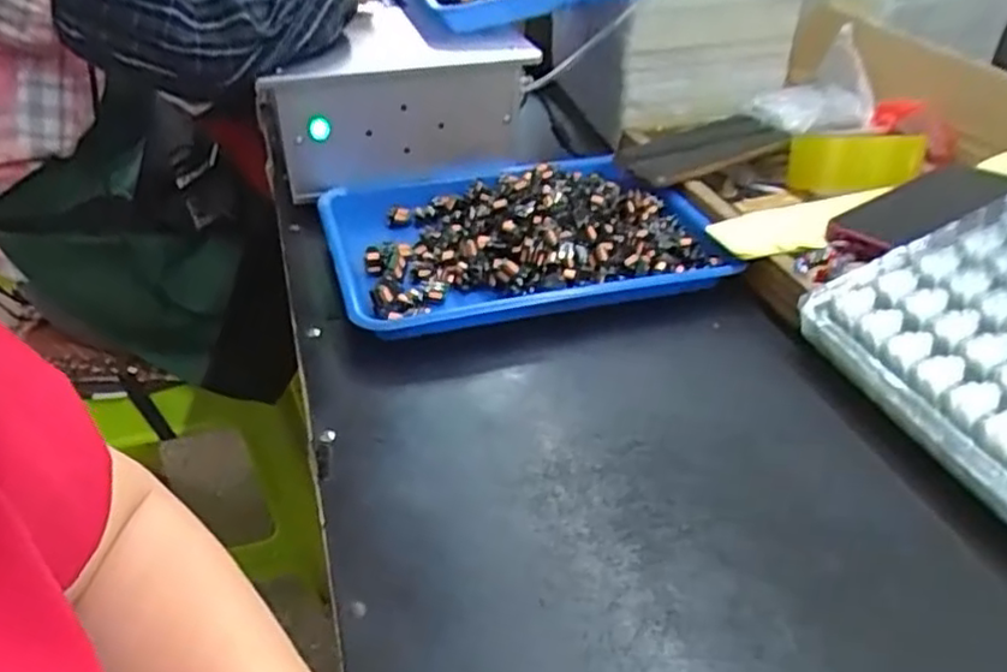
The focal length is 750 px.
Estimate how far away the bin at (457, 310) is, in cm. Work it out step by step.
Edge pixels: (332, 270), (703, 216)
True size ≈ 33.7 cm
Apparent size = √((703 - 332)² + (270 - 216)²) = 375 px
Depth = focal length × true size / apparent size = 750 × 33.7 / 375 = 67.4 cm
